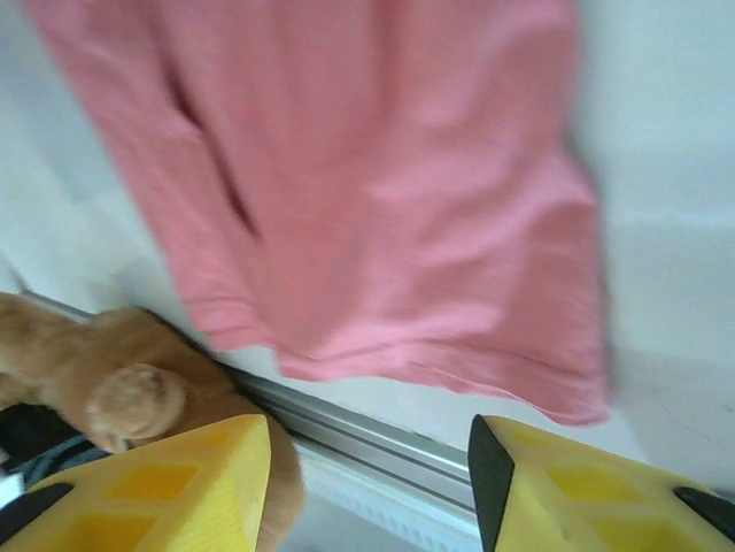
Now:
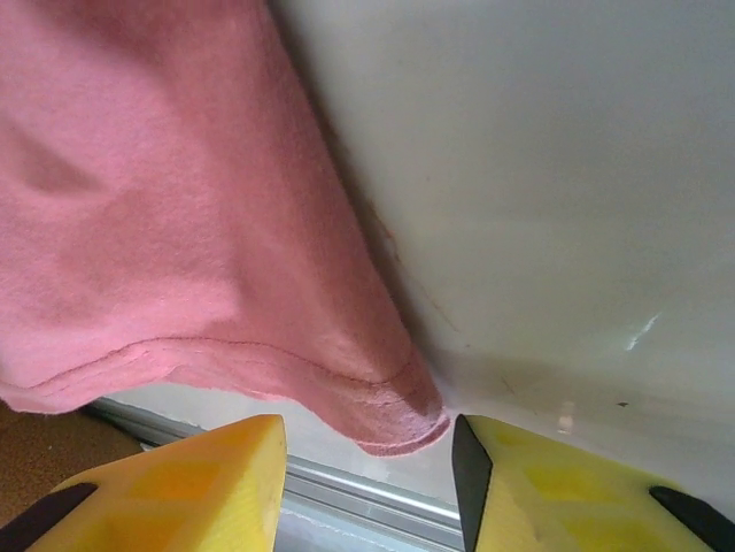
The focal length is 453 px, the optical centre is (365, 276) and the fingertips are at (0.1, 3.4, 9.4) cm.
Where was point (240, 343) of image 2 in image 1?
[481, 348]
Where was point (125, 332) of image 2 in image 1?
[404, 332]
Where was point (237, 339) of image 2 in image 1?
[478, 346]
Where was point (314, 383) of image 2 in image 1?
[536, 376]
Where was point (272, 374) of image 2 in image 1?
[496, 371]
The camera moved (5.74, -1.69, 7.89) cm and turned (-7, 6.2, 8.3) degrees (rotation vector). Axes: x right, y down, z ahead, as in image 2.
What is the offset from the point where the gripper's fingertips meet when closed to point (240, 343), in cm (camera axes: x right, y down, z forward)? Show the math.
Match in image 1: (481, 348)
Lens distortion: small
With the camera's turn undone = (481, 348) rotated by (7, -6.2, -8.3) degrees = (434, 278)
Parallax in x = 434 - 240 = 194 px
Pixels from centre = 434 - 365 = 69 px
Depth = (focal length * move right - pixels from centre * move ahead) / parallax = (453 * 5.74 - 69 * 7.89) / 194 = (2600.22 - 544.41) / 194 = 2055.81 / 194 = 10.6 cm
Right of the camera = (x - centre x) * depth / focal length = (240 - 365) * 10.6 / 453 = -2.9 cm
Down from the camera = (y - centre y) * depth / focal length = (343 - 276) * 10.6 / 453 = 1.6 cm
From the fingertips = (right, down, depth) - fingertips = (-2.9, 1.6, 10.6) - (0.1, 3.4, 9.4) = (-3.0, -1.8, 1.2) cm
Between the fingers? no
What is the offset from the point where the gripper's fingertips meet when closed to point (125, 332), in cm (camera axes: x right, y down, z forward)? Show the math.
Match in image 1: (404, 332)
Lens distortion: small
With the camera's turn undone = (404, 332) rotated by (7, -6.2, -8.3) degrees = (358, 274)
Parallax in x = 358 - 125 = 233 px
Pixels from centre = 358 - 365 = -7 px
Depth = (focal length * move right - pixels from centre * move ahead) / parallax = (453 * 5.74 - (-7) * 7.89) / 233 = (2600.22 - (-55.23)) / 233 = 2655.45 / 233 = 11.4 cm
Right of the camera = (x - centre x) * depth / focal length = (125 - 365) * 11.4 / 453 = -6.0 cm
Down from the camera = (y - centre y) * depth / focal length = (332 - 276) * 11.4 / 453 = 1.4 cm
From the fingertips = (right, down, depth) - fingertips = (-6.0, 1.4, 11.4) - (0.1, 3.4, 9.4) = (-6.1, -2.0, 2.0) cm
Between the fingers? no
